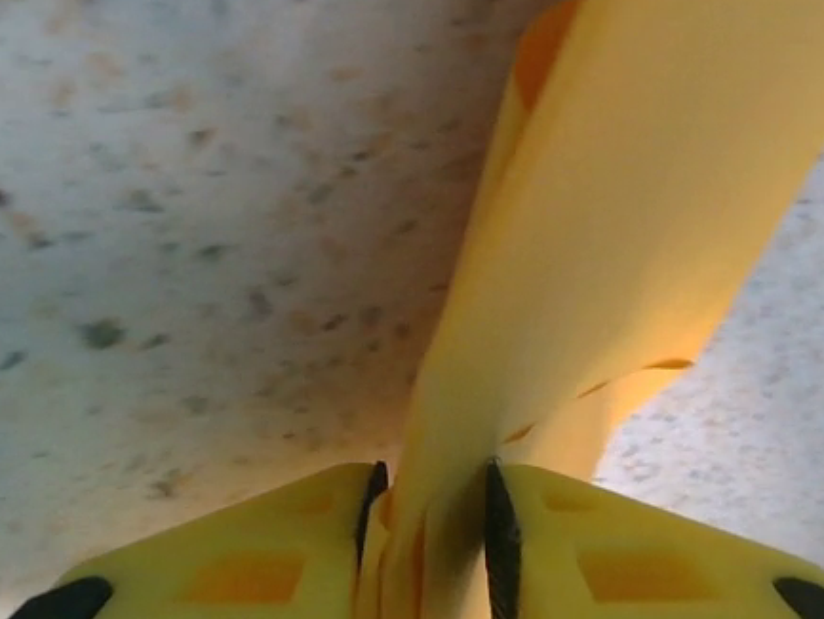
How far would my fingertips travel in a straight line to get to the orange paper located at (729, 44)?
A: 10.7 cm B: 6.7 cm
B: 6.7 cm
